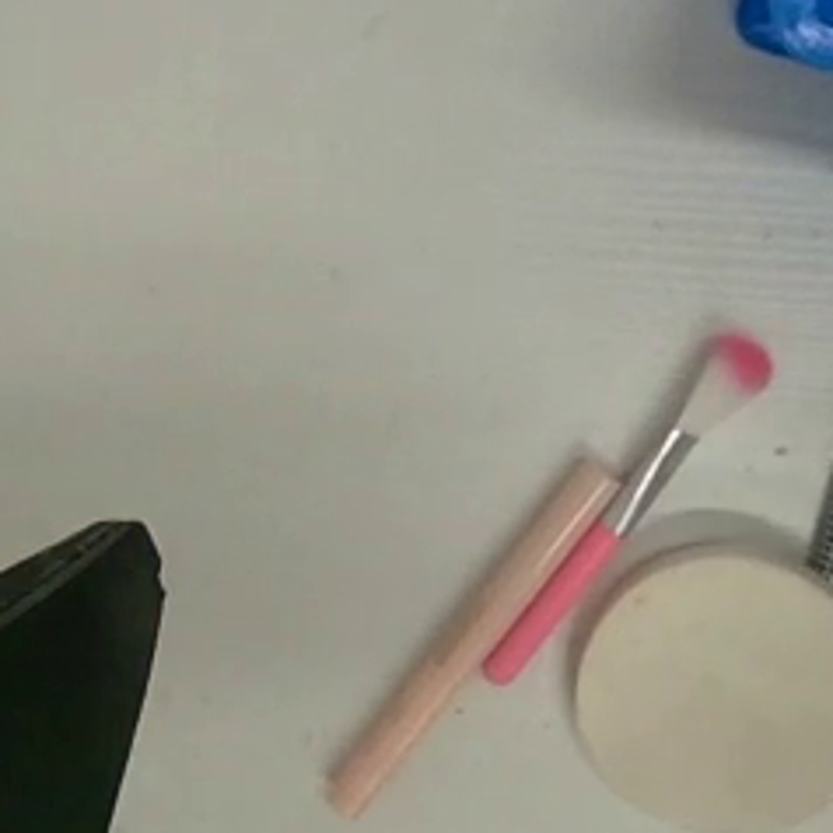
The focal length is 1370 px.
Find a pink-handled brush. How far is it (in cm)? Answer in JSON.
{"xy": [736, 376], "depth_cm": 38.2}
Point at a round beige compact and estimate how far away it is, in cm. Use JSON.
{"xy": [729, 684], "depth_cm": 38.8}
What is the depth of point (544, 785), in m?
0.414
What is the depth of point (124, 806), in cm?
41.1
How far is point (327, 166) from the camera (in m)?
0.369
